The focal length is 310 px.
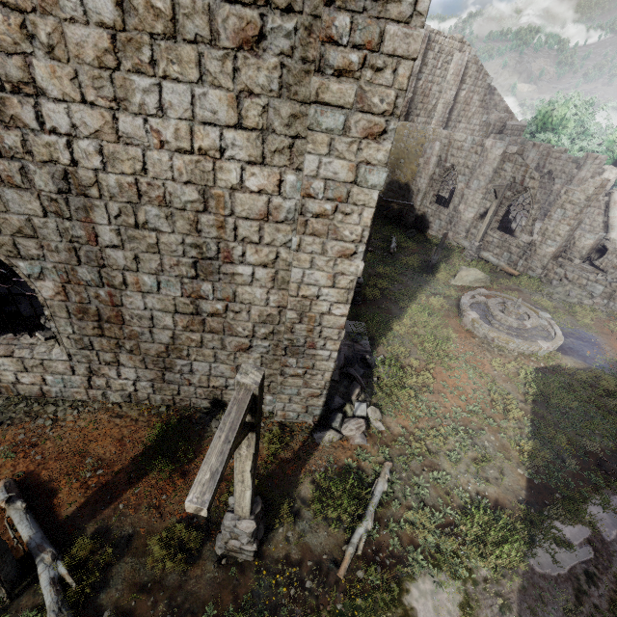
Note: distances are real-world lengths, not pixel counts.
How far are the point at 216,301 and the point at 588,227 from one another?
113ft

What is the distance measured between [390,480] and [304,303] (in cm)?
477

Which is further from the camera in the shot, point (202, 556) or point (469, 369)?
point (469, 369)

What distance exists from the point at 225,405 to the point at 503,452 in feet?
25.7

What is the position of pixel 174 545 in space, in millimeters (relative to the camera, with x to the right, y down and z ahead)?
(-2602, 4612, 6012)

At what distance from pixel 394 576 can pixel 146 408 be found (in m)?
7.11

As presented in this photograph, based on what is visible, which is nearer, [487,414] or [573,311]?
[487,414]

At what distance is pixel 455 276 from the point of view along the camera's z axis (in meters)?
16.7

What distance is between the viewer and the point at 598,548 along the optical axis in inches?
267

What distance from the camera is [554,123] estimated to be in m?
39.0

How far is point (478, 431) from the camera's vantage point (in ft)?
29.5

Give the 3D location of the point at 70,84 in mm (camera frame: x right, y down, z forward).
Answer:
(-3463, -3267, 4496)

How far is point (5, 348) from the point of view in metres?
7.55

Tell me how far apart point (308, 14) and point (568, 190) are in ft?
61.6

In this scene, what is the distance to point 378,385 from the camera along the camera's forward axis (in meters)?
9.97

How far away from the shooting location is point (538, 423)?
9.40 m

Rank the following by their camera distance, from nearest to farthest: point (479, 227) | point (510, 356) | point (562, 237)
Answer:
point (510, 356) → point (562, 237) → point (479, 227)

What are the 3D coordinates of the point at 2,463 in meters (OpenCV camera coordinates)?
(-6.91, 3.50, 6.97)

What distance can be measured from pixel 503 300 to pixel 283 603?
45.6 feet

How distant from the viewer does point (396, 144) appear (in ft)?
83.7

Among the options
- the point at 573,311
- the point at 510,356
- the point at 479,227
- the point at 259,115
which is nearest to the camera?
the point at 259,115

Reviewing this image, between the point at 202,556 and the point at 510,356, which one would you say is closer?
the point at 202,556

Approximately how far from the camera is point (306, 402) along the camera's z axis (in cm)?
815
